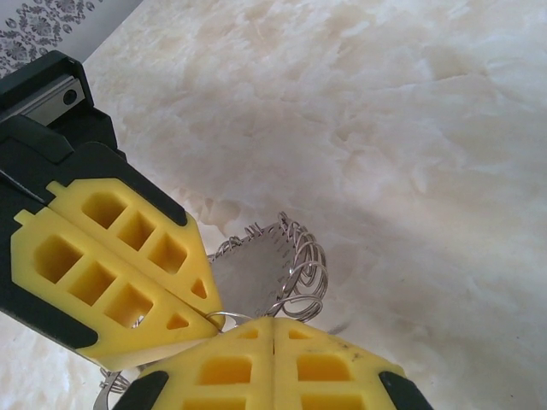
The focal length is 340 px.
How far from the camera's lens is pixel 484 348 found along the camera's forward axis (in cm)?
14.8

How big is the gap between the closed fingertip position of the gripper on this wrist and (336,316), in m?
0.099

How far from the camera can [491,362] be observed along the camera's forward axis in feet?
0.476

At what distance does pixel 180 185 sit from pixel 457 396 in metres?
0.247

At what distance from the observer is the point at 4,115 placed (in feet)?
0.342

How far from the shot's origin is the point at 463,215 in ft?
0.592

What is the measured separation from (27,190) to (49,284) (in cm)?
2.7

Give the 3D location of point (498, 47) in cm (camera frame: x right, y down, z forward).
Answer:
(15.2, -10.9, 22.4)

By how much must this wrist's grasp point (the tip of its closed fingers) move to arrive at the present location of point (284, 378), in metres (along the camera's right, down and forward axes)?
(0.001, -0.004, -0.032)

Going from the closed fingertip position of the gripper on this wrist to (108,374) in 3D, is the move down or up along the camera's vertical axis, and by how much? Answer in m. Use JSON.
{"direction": "down", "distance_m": 0.077}

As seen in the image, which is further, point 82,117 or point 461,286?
point 461,286

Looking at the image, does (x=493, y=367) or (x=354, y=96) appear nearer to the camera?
(x=493, y=367)

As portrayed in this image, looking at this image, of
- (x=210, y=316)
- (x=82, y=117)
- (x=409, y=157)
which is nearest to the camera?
(x=210, y=316)

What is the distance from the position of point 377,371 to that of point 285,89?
276 mm

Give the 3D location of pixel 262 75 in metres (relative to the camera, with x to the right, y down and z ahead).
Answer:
(-0.011, -0.131, 0.329)

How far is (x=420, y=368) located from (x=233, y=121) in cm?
24.5

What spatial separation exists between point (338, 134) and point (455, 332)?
15.0 centimetres

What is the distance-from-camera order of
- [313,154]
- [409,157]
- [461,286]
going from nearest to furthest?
[461,286]
[409,157]
[313,154]

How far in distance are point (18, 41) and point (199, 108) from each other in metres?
0.455

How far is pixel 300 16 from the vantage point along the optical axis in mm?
353

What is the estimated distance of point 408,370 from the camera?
157mm

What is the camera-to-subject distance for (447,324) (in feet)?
0.522

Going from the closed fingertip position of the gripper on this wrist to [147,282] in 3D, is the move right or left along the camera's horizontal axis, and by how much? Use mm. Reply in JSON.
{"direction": "left", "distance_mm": 38}

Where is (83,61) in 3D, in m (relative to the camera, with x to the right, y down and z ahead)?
(-0.366, -0.282, 0.640)

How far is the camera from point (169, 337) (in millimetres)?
98

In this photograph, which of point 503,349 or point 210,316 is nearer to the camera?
point 210,316

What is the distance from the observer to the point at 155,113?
1.270 feet
